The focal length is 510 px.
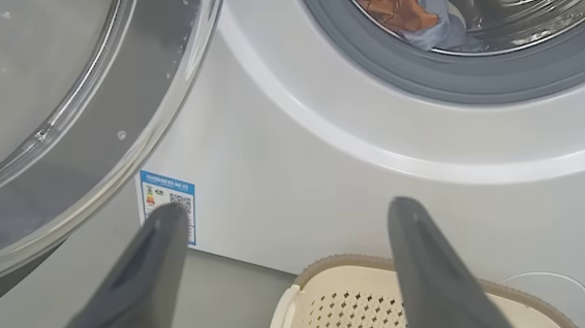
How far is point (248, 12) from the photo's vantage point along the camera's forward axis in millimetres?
403

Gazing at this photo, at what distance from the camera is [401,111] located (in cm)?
44.1

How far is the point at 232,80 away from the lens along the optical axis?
1.425 feet

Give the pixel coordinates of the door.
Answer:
(158, 75)

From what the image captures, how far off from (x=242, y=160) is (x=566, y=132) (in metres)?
0.29

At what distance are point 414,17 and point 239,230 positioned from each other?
11.48 inches

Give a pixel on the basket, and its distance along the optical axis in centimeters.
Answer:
(308,281), 45.5 centimeters

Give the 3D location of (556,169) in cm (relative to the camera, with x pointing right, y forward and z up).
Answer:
(22.8, 43.2, -0.5)

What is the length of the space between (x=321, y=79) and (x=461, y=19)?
0.18m

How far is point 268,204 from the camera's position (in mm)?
525

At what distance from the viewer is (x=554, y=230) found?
46.9 cm

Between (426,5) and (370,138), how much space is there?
15.2 centimetres

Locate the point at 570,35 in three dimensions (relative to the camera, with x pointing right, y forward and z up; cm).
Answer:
(22.5, 39.4, 10.4)

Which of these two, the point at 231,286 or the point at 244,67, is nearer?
the point at 244,67

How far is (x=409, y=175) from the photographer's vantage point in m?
0.46

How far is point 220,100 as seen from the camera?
0.45 metres

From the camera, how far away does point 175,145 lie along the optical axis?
1.633 feet
